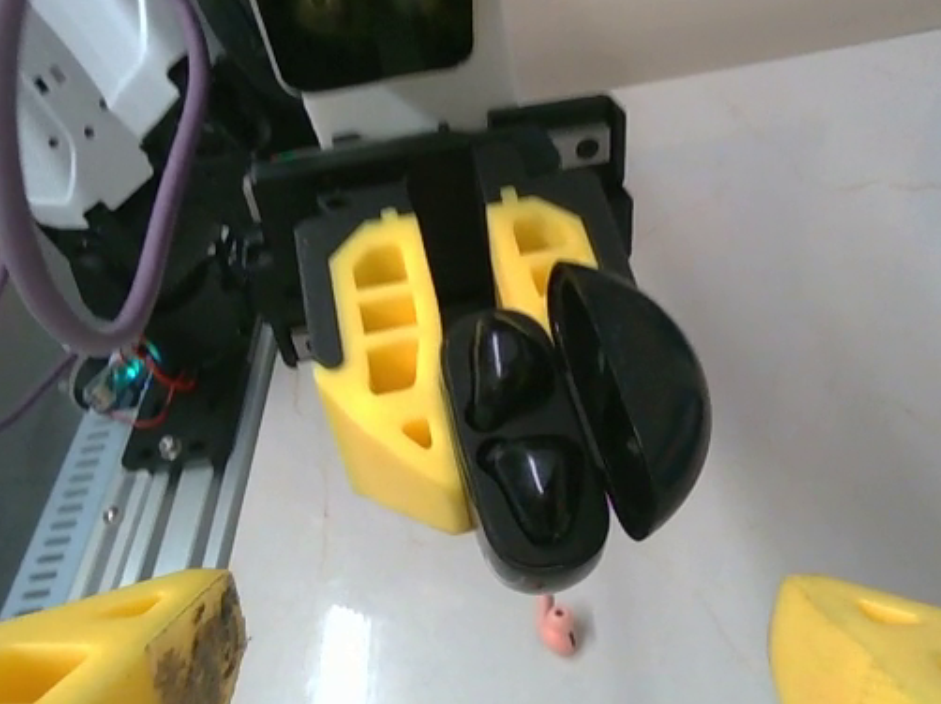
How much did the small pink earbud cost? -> The photo can't show what the earbud cost.
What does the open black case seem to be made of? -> Glossy hard plastic
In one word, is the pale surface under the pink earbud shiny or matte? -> Shiny
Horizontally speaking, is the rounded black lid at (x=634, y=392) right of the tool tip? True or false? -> True
